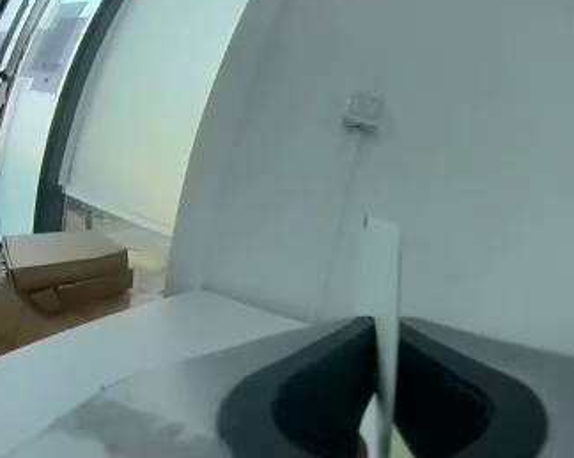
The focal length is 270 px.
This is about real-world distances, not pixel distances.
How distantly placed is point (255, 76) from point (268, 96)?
6.0cm

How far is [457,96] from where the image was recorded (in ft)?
1.657

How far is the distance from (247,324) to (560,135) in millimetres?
929

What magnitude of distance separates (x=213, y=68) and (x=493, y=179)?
1.047 m

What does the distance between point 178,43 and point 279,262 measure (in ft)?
3.342

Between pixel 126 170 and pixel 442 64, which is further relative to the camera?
pixel 126 170

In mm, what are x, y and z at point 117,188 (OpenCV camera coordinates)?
(-723, -147, 1105)

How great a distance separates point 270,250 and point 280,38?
0.527 metres

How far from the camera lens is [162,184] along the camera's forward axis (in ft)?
3.438

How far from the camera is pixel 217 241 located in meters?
0.658

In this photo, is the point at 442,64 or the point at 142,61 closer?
the point at 442,64

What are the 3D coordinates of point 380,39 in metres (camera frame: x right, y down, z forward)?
(0.208, -0.471, 0.529)

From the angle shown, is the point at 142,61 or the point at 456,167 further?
the point at 142,61

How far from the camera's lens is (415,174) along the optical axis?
555mm

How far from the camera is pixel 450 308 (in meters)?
0.567

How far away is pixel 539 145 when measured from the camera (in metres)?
0.467

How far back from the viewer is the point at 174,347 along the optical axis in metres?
0.434

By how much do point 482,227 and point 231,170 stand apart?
0.623m

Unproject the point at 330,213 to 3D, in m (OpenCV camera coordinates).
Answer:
(0.097, -0.035, 0.603)

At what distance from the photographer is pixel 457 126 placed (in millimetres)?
516

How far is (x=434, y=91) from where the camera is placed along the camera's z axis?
517 mm
